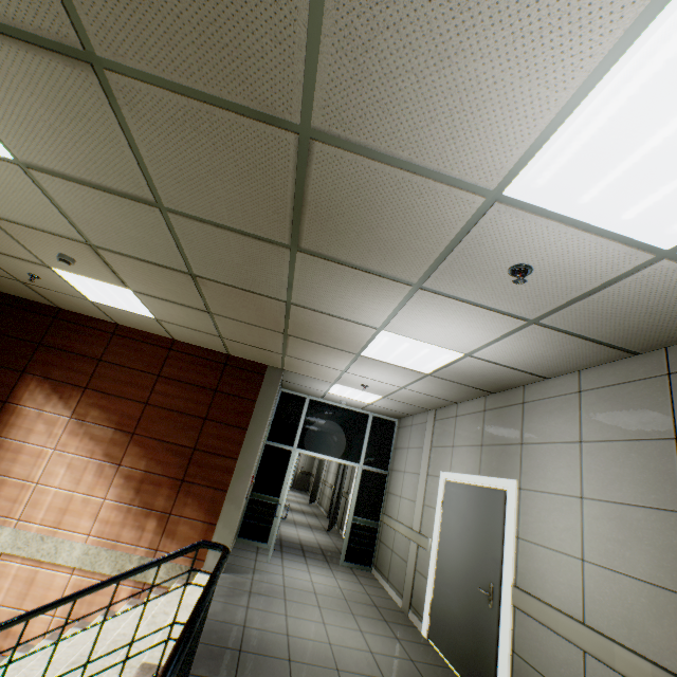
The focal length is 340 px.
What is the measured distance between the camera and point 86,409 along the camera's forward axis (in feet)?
18.1

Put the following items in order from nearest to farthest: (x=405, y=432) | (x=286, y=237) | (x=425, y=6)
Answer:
(x=425, y=6), (x=286, y=237), (x=405, y=432)

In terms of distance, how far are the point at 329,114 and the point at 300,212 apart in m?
0.72

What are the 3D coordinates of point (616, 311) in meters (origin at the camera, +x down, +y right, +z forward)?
(-0.19, 1.94, 2.37)

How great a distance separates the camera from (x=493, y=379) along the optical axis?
419 centimetres

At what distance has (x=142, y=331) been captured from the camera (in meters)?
6.07

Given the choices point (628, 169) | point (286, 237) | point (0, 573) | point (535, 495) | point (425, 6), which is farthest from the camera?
point (0, 573)

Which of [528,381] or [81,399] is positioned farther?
[81,399]

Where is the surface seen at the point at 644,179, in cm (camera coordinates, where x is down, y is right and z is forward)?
(-69, 133, 147)

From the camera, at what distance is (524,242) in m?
1.97

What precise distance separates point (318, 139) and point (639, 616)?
12.1ft

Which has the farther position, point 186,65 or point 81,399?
point 81,399

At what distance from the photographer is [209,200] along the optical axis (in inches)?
89.8

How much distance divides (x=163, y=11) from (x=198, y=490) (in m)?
5.78

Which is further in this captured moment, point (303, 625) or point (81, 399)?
point (81, 399)

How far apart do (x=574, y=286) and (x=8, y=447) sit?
750 cm

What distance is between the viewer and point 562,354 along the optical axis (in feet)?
10.4

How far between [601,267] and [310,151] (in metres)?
1.81

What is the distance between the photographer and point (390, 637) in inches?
174

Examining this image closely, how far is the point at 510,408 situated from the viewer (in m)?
4.31

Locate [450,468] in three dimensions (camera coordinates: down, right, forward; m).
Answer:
(2.05, 1.76, 5.34)

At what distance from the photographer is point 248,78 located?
1466mm

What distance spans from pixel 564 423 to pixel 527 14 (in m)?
3.45
